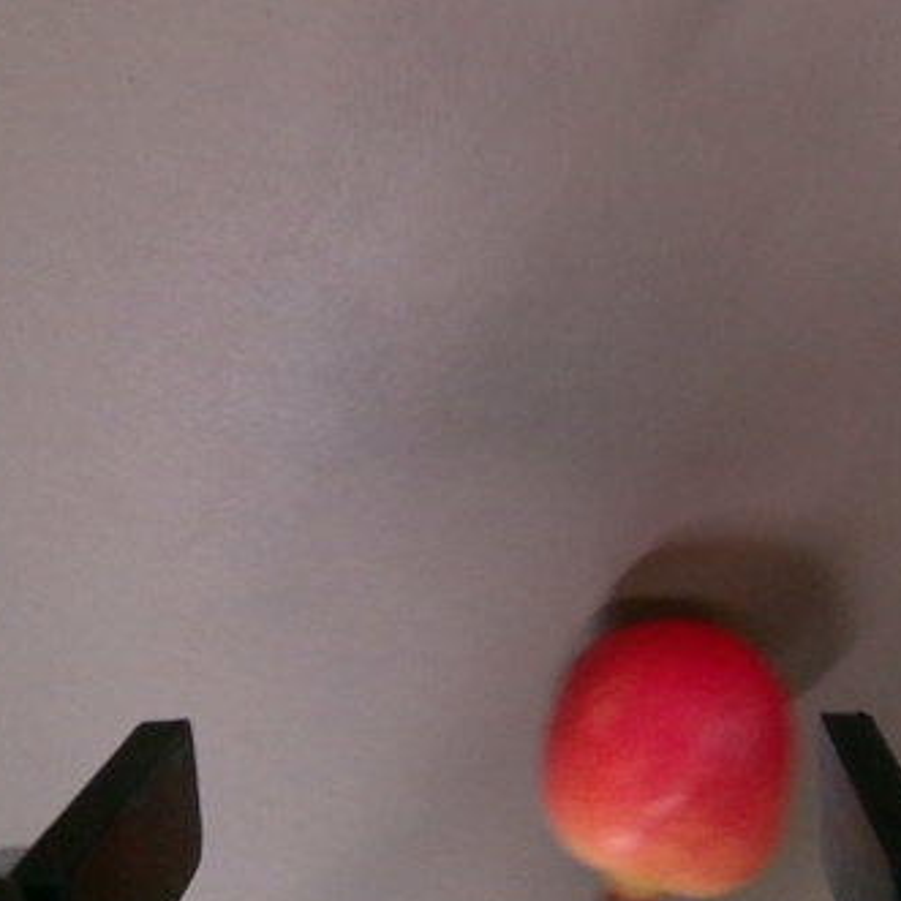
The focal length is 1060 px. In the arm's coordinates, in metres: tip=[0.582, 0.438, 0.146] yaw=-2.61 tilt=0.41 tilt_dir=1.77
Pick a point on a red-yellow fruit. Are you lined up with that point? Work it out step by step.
Red-yellow fruit: at (670, 733)
Going straight down, the gripper lands at: (604, 313)
Error right in the picture ≈ 0.024 m
Error up in the picture ≈ -0.100 m
Picture right, in the arm's axes = (cos(yaw), sin(yaw)) = (cos(-2.61), sin(-2.61)) = (-0.862, -0.507)
Picture up, in the arm's axes = (-sin(yaw), cos(yaw)) = (0.507, -0.862)
Move = error right · picture right + error up · picture up = 0.024 · (-0.862, -0.507) + (-0.100) · (0.507, -0.862) = (-0.071, 0.074) m
New position = tip + move = (0.582, 0.438) + (-0.071, 0.074) = (0.511, 0.512) m
Distance to move = √((-0.071)² + 0.074²) = 0.103 m
Lined up (within 0.02 m)? 0.103 ≥ 0.02, so no
